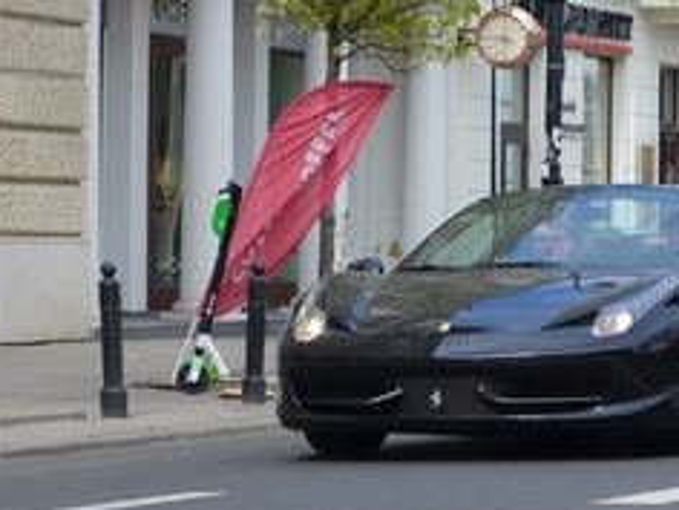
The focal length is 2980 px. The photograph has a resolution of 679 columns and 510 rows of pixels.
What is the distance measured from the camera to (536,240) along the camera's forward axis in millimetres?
13911

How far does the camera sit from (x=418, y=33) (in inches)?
840

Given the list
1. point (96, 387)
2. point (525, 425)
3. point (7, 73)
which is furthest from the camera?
point (7, 73)

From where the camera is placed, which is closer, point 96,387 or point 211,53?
point 96,387

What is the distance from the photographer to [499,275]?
13.4 metres

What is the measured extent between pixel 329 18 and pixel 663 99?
768 inches

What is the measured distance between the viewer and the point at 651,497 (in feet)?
34.6

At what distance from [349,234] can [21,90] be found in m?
8.80

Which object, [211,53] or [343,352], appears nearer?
[343,352]

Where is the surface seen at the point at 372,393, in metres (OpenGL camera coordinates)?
(0.14, -0.59, -12.80)

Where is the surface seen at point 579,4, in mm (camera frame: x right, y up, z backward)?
(2939, 3064, -36417)

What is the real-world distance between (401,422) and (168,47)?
54.4ft

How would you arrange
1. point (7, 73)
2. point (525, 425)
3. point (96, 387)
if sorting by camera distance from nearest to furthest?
point (525, 425) → point (96, 387) → point (7, 73)

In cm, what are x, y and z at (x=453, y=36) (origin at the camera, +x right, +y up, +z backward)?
(89, 172, -2340)

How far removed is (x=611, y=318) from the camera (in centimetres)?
1281

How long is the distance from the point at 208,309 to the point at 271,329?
29.9 feet

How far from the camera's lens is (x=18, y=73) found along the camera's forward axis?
2494 cm

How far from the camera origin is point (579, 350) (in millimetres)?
12671

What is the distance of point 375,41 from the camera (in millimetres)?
21446

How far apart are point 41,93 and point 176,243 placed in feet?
14.6

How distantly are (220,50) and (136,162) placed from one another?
1.41 m

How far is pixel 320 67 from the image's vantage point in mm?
32037
